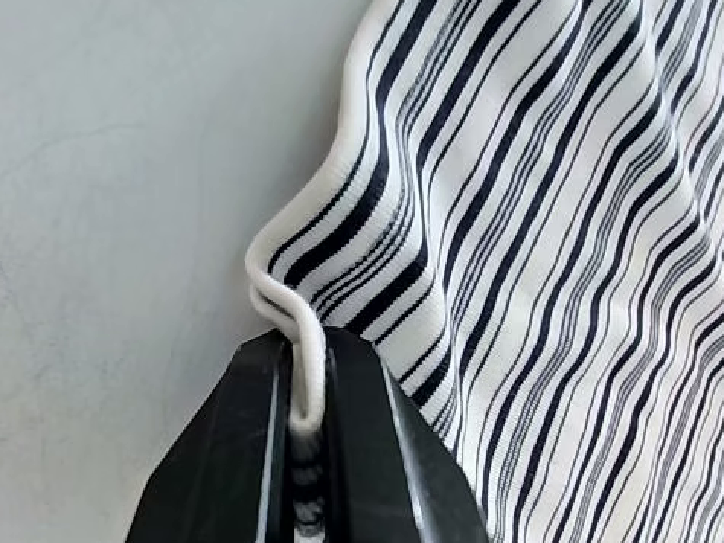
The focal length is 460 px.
**please estimate depth for the point at (613,221)**
15.0 cm

**please estimate depth for the point at (537,528)**
14.2 cm

**please estimate depth for the point at (355,136)**
9.3 cm

**please estimate depth for the point at (278,118)**
9.4 cm

**please estimate depth for the point at (278,243)**
8.8 cm

